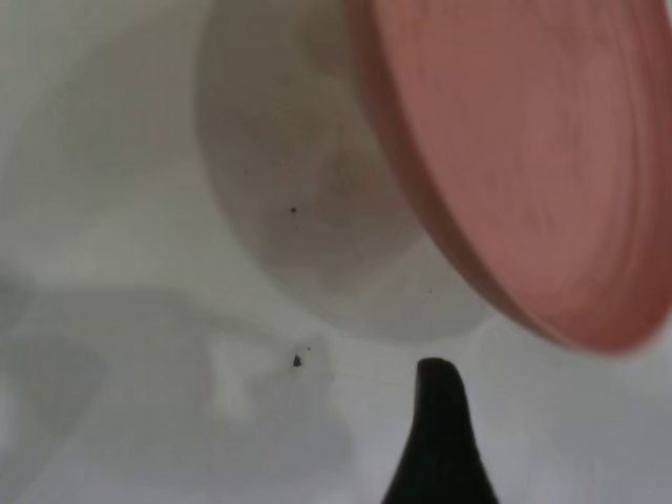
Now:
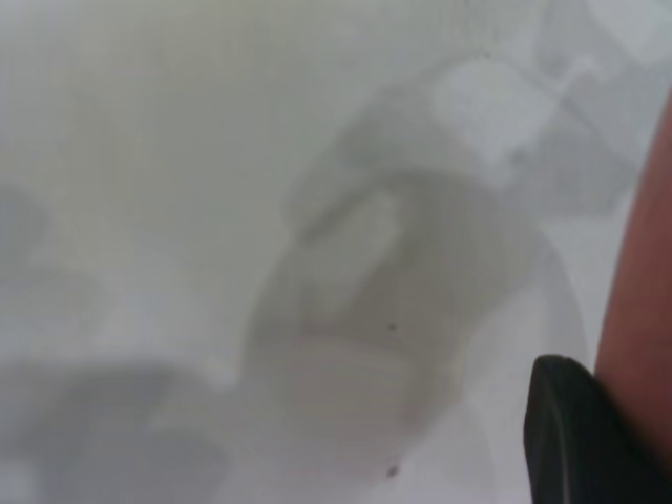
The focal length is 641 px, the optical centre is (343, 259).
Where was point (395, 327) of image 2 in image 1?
[302, 212]
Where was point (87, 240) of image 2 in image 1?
out of view
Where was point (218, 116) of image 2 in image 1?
out of view
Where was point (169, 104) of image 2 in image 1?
out of view
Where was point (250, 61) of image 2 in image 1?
out of view
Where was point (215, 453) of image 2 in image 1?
[105, 360]
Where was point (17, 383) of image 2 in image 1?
out of view
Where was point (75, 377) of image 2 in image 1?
out of view
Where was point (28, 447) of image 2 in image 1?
out of view
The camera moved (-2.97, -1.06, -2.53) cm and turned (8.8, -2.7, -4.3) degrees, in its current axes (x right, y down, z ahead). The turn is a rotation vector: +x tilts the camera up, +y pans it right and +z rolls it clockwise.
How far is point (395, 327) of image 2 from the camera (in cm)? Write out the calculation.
Match in image 1: (302, 212)
Lens distortion: small
With the camera's turn undone = (302, 212) rotated by (-8.8, 2.7, 4.3) degrees = (332, 309)
Disparity in x = 332 - 395 = -63 px
Pixels from centre = 332 - 343 = -11 px
Depth = (focal length * move right - pixels from centre * move ahead) / disparity = (641 * (-2.97) - (-11) * (-2.53)) / (-63) = (-1903.77 - 27.83) / (-63) = -1931.6 / (-63) = 30.7 cm
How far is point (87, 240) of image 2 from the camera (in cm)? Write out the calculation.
Match in image 1: out of view, so can't triangulate
Estimated depth: about 26.1 cm
